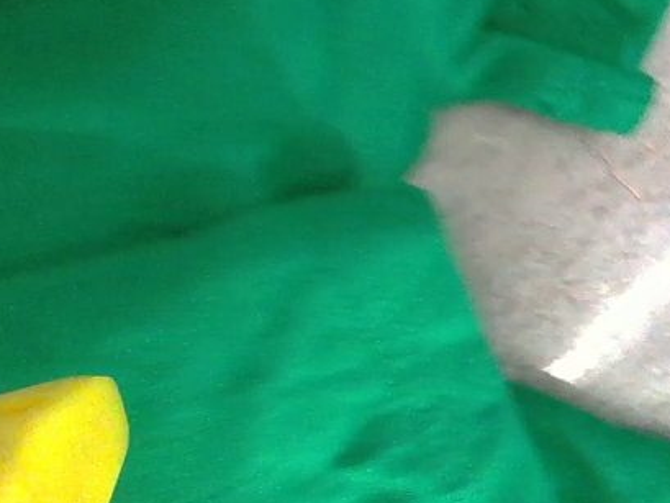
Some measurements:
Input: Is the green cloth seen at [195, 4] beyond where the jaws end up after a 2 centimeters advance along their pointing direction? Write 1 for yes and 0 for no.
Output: 1
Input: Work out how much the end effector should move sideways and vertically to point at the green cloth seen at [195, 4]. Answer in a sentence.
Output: The lateral and vertical move bringing the gripper in line with the green cloth seen at [195, 4] is 4.7 centimeters left and 4.8 centimeters up.
